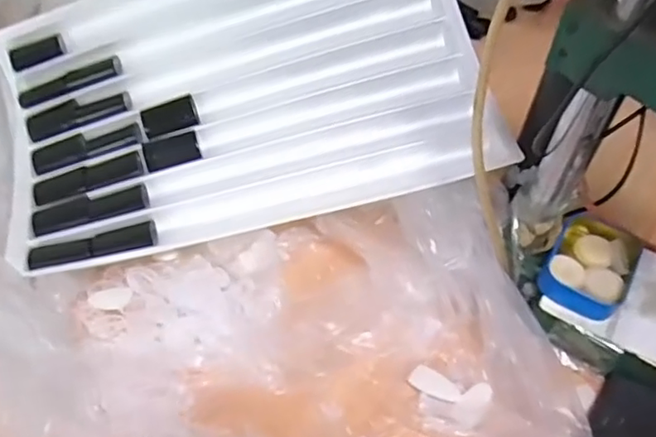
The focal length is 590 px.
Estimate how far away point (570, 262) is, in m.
0.509
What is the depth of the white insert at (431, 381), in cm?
48.8
